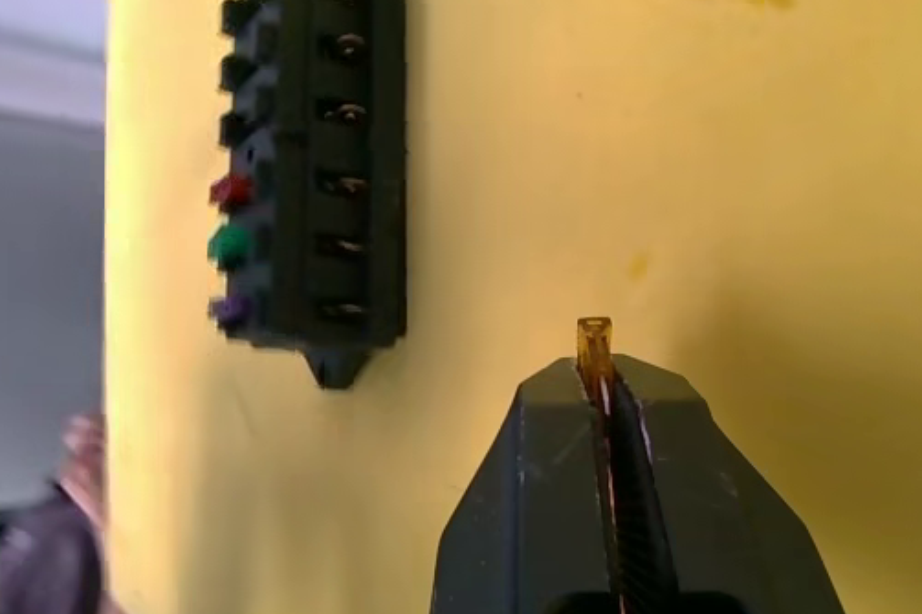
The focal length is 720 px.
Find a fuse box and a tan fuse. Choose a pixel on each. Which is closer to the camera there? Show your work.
Fuse box: pixel (312, 164), depth ~ 16.2 cm
Tan fuse: pixel (591, 338), depth ~ 10.0 cm
Depths: 10.0 < 16.2
Closer to the camera: tan fuse
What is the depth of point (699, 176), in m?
0.104
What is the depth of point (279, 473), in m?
0.235
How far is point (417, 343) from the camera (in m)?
0.166
